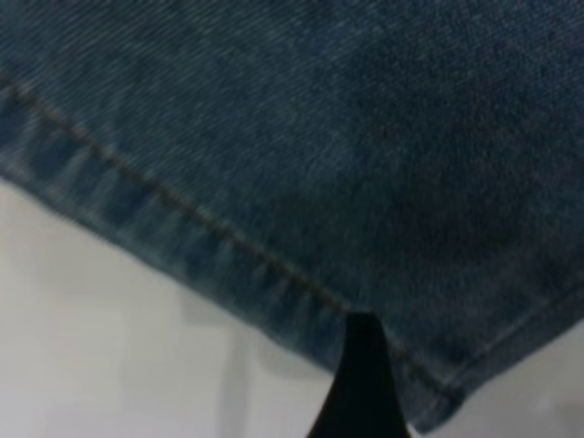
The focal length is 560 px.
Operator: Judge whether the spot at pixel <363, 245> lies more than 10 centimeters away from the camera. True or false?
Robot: true
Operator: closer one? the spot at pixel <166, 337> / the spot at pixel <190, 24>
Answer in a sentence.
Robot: The nearer one is the spot at pixel <190, 24>.
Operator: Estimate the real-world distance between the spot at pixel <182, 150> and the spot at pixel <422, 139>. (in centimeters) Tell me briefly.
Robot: About 5.3 centimeters, straight-line.
